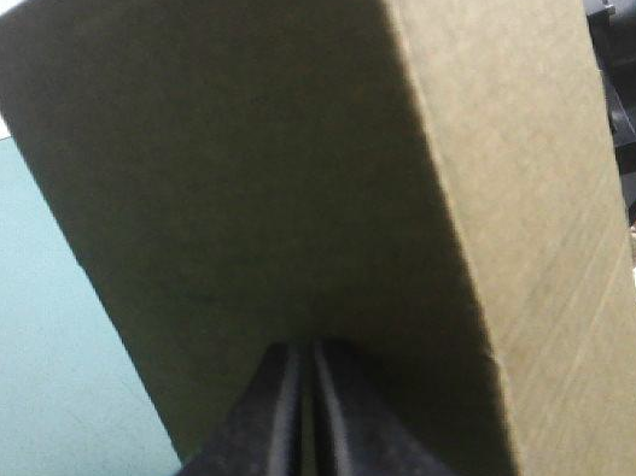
(1) Range to the spot at (x=188, y=62)? I need it in m. Just the number.
Solution: 0.105
(2) I'd like to know which is nearer the camera: the spot at (x=361, y=6) or the spot at (x=11, y=111).
Solution: spot at (x=361, y=6)
(3) Depth estimate for the spot at (x=233, y=192), please. I need it in m. Just the number.
Solution: 0.114
(4) From the camera, how far is the spot at (x=198, y=192)? I need it in m. Just the number.
Solution: 0.118
(5) Pick the farther one: the spot at (x=156, y=270) or the spot at (x=497, y=205).
Solution: spot at (x=156, y=270)
